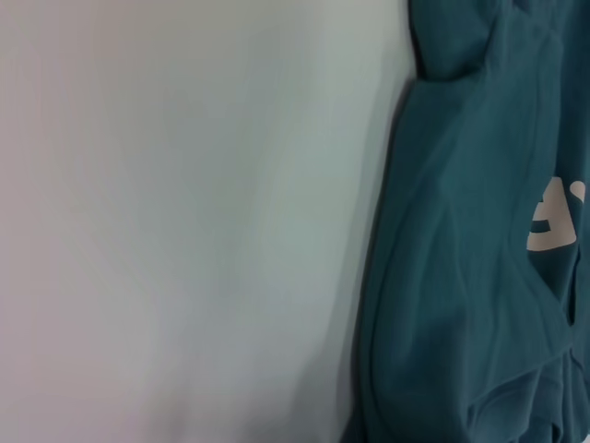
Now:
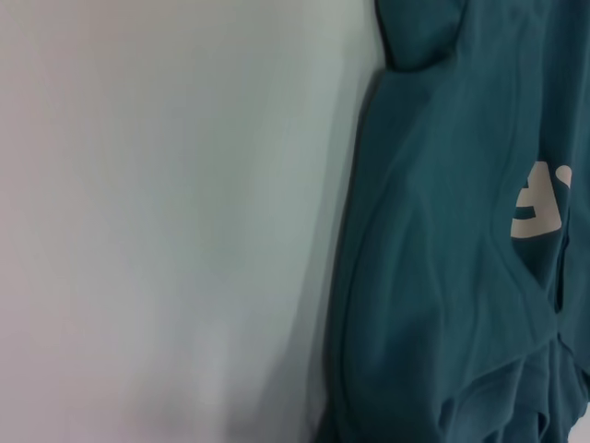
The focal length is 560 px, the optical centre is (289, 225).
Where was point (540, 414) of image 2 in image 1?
[554, 426]
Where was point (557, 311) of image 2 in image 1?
[570, 324]
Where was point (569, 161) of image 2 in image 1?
[582, 177]
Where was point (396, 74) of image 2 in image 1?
[428, 83]
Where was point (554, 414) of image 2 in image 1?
[567, 427]
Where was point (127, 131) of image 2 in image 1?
[191, 126]
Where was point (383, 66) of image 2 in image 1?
[414, 76]
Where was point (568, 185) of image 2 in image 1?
[582, 199]
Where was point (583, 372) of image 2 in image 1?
out of view
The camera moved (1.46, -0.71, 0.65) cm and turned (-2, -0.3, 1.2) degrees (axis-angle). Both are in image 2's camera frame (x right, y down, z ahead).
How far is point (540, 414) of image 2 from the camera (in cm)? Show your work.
Match in image 1: (554, 426)
Lens distortion: small
Corrected for the turn = (554, 426) rotated by (2, 0.3, -1.2) degrees = (558, 399)
Shift in x = 558 − 540 = 18 px
Pixels from centre = 558 − 289 = 269 px
Depth = (focal length × move right − pixels from centre × move ahead) / shift = (560 × 1.46 − 269 × 0.65) / 18 = (817.6 − 174.85) / 18 = 642.75 / 18 = 35.7 cm
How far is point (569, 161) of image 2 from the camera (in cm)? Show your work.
Match in image 1: (582, 177)
Lens distortion: small
Corrected for the turn = (582, 177) rotated by (2, 0.3, -1.2) degrees = (586, 151)
Shift in x = 586 − 569 = 17 px
Pixels from centre = 586 − 289 = 297 px
Depth = (focal length × move right − pixels from centre × move ahead) / shift = (560 × 1.46 − 297 × 0.65) / 17 = (817.6 − 193.05) / 17 = 624.55 / 17 = 36.7 cm
